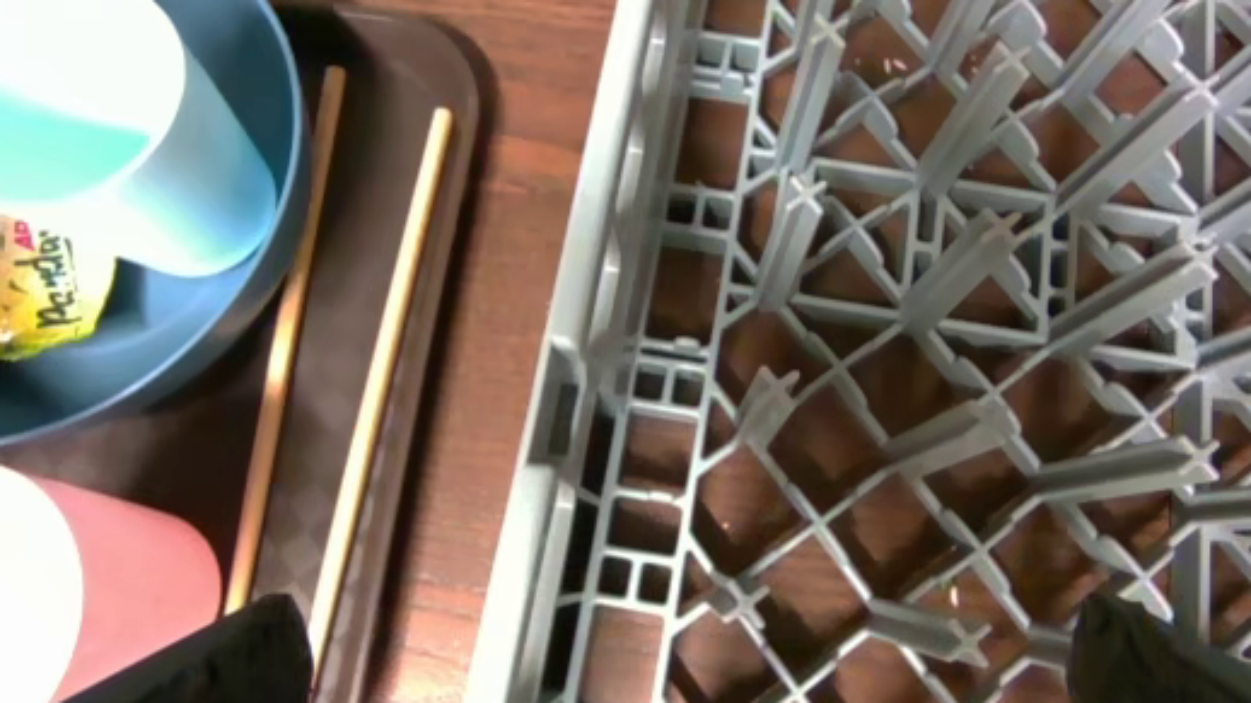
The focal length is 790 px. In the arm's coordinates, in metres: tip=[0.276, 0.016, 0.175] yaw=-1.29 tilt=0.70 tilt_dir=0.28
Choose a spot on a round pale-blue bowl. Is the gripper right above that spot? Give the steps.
Round pale-blue bowl: at (175, 320)
Spot straight below the gripper: (677, 616)
Gap right in the picture ≈ -0.188 m
Gap up in the picture ≈ 0.103 m
Picture right, in the arm's axes = (cos(yaw), sin(yaw)) = (cos(-1.29), sin(-1.29)) = (0.277, -0.961)
Picture up, in the arm's axes = (-sin(yaw), cos(yaw)) = (0.961, 0.277)
Move = gap right × picture right + gap up × picture up = -0.188 × (0.277, -0.961) + 0.103 × (0.961, 0.277) = (0.047, 0.209) m
New position = tip + move = (0.276, 0.016) + (0.047, 0.209) = (0.323, 0.225) m
Distance to move = √(0.047² + 0.209²) = 0.214 m
Lined up (within 0.02 m)? 0.214 ≥ 0.02, so no
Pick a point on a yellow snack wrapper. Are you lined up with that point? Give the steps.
Yellow snack wrapper: at (44, 279)
Spot straight below the gripper: (677, 616)
Gap right in the picture ≈ -0.231 m
Gap up in the picture ≈ 0.116 m
Picture right, in the arm's axes = (cos(yaw), sin(yaw)) = (cos(-1.29), sin(-1.29)) = (0.277, -0.961)
Picture up, in the arm's axes = (-sin(yaw), cos(yaw)) = (0.961, 0.277)
Move = gap right × picture right + gap up × picture up = -0.231 × (0.277, -0.961) + 0.116 × (0.961, 0.277) = (0.047, 0.254) m
New position = tip + move = (0.276, 0.016) + (0.047, 0.254) = (0.323, 0.270) m
Distance to move = √(0.047² + 0.254²) = 0.258 m
Lined up (within 0.02 m)? 0.258 ≥ 0.02, so no
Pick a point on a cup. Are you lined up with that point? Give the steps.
Cup: at (78, 134)
Spot straight below the gripper: (677, 616)
Gap right in the picture ≈ -0.198 m
Gap up in the picture ≈ 0.151 m
Picture right, in the arm's axes = (cos(yaw), sin(yaw)) = (cos(-1.29), sin(-1.29)) = (0.277, -0.961)
Picture up, in the arm's axes = (-sin(yaw), cos(yaw)) = (0.961, 0.277)
Move = gap right × picture right + gap up × picture up = -0.198 × (0.277, -0.961) + 0.151 × (0.961, 0.277) = (0.090, 0.232) m
New position = tip + move = (0.276, 0.016) + (0.090, 0.232) = (0.366, 0.248) m
Distance to move = √(0.090² + 0.232²) = 0.249 m
Lined up (within 0.02 m)? 0.249 ≥ 0.02, so no
